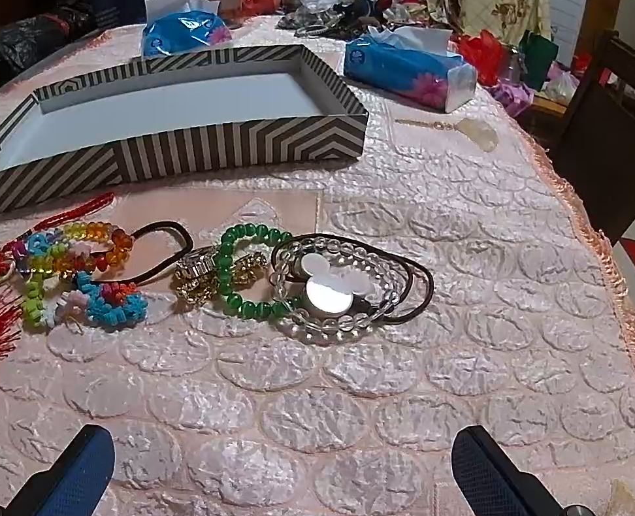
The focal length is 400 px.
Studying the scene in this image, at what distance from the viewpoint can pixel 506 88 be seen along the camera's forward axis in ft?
5.396

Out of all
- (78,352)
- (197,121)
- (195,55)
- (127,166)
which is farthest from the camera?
(195,55)

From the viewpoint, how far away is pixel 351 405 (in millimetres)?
167

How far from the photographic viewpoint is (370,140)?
0.349m

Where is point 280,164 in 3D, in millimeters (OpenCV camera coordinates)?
(-27, -72, 303)

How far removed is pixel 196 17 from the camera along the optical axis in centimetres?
52.1

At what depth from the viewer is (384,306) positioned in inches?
8.27

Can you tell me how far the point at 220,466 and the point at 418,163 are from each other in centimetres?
27.4

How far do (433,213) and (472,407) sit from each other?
13.7 centimetres

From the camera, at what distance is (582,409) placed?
168mm

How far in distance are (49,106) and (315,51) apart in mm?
395

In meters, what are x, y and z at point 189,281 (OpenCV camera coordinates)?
(-0.069, 0.012, 0.211)

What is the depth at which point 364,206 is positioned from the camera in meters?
0.267

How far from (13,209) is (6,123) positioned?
0.145 m

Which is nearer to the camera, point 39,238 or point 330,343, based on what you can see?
point 330,343

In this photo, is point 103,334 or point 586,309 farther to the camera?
point 586,309

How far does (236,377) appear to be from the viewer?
0.566 feet
